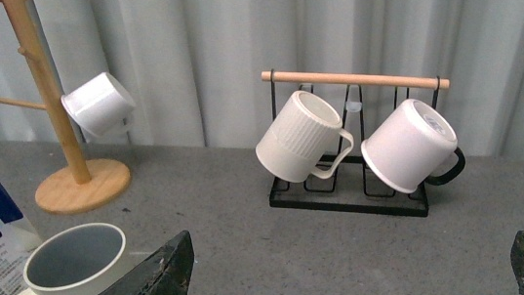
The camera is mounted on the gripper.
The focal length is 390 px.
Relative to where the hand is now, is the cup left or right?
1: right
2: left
2
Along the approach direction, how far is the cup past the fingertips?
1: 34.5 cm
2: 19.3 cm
2
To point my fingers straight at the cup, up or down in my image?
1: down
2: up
1
